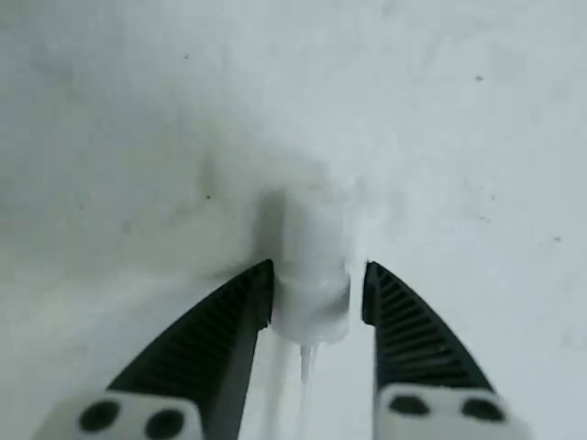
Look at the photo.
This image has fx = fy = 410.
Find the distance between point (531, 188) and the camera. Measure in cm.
about 16.0 cm

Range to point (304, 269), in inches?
about 5.0 in

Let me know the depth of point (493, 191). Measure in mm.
about 157 mm

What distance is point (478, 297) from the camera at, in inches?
about 6.7 in

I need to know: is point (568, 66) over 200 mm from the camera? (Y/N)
N

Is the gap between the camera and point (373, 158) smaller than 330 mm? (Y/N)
Y

